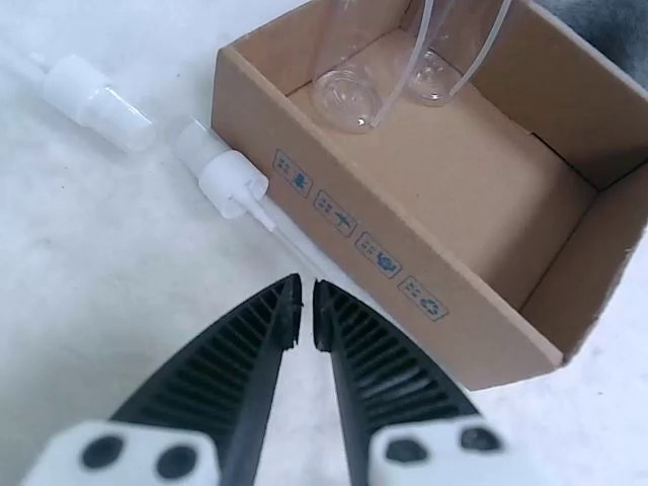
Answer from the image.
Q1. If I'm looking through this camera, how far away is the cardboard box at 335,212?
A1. 6.8 in.

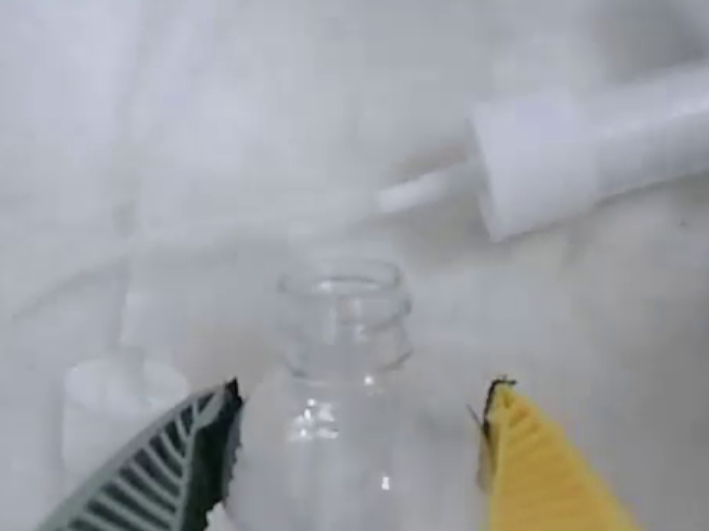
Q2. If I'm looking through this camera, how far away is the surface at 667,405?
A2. 5.6 in.

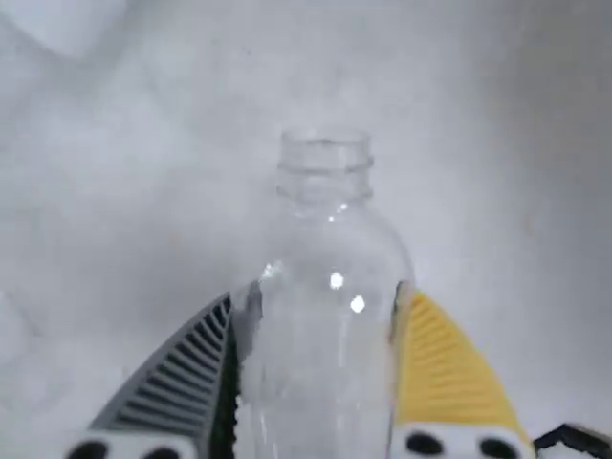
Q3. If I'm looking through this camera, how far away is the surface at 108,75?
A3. 4.5 in.

